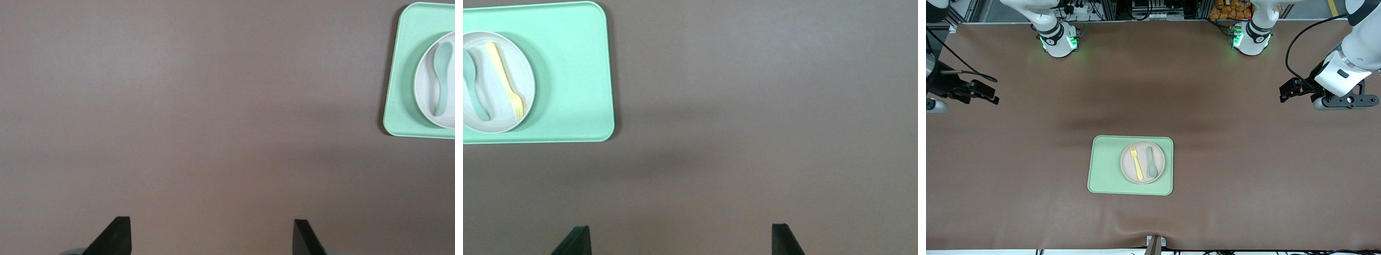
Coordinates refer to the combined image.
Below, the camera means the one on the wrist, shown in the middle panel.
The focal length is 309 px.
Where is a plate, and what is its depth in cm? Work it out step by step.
Position in the image: (493, 84)
Opposite edges: (490, 32), (490, 132)
Span in pixels = 132 − 32 = 100 px
Actual span ≈ 19.8 cm
Depth = focal length × actual span ÷ span in pixels = 309 × 19.8 ÷ 100 = 61.2 cm
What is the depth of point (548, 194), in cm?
64.2
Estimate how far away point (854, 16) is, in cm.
53.2
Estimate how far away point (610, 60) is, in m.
0.58
